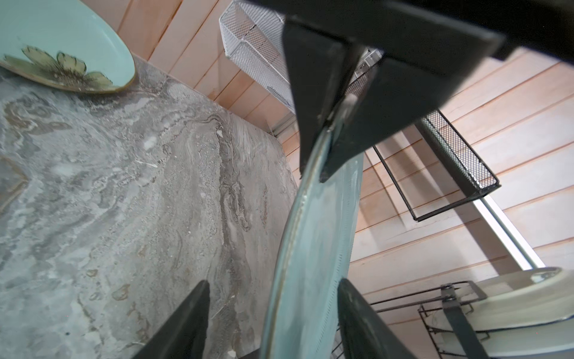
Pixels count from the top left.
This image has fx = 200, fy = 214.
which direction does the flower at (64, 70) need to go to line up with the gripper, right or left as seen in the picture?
Right
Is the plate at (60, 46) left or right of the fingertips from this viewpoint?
Left
